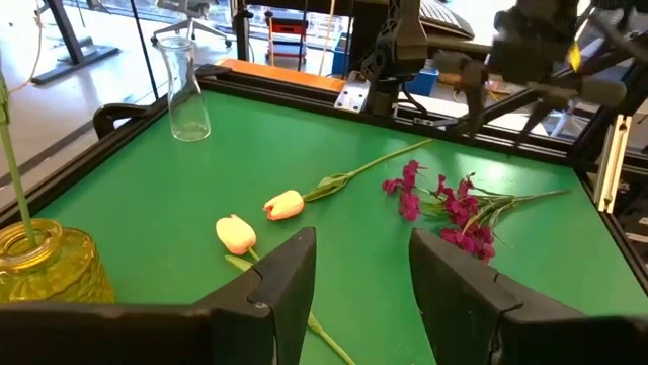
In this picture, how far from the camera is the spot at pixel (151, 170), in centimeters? roughly 45.4 cm
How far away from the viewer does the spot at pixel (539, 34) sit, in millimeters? roughly 318 mm
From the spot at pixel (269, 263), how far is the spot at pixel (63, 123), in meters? roughly 2.502 m
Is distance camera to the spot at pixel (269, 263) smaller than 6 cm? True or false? false
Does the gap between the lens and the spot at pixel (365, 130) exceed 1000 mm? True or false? false
